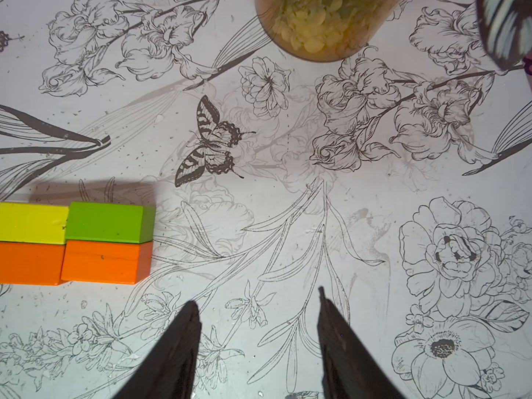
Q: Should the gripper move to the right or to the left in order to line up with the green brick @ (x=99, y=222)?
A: Left.
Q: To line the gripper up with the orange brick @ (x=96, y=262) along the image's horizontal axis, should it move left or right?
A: Left.
